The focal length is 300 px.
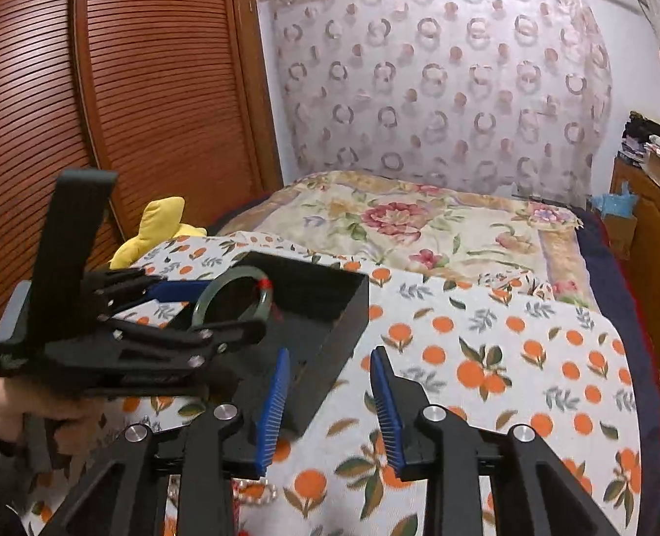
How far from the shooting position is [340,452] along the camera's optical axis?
0.585 ft

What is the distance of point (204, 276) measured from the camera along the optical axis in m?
0.380

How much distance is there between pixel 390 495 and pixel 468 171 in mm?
2043

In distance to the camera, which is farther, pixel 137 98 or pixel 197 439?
pixel 137 98

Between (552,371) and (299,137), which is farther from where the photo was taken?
(299,137)

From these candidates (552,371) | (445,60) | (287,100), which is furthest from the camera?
(287,100)

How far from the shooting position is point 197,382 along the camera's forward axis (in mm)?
132

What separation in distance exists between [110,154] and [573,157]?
2.333m

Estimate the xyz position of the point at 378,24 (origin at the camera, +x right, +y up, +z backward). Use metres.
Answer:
(0.315, 1.600, -1.478)

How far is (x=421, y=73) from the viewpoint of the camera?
5.181 feet

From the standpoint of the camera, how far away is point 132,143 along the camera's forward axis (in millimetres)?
745

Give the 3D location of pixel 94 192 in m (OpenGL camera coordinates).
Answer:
(-0.100, 0.033, -0.096)

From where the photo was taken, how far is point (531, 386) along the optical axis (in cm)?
19.3

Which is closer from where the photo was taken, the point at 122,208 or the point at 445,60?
the point at 122,208

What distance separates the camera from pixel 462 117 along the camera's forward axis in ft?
5.345

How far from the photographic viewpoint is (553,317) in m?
0.248

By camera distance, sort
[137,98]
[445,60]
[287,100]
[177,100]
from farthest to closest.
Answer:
[287,100] > [445,60] > [177,100] > [137,98]

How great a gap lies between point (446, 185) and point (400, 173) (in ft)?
1.118

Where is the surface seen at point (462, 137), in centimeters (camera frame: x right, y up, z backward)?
(86.1, 85.8, -170.2)

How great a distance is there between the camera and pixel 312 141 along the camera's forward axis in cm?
216.8

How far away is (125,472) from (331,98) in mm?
2255

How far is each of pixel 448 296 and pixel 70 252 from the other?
314 millimetres

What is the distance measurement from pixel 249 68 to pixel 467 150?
4.620ft
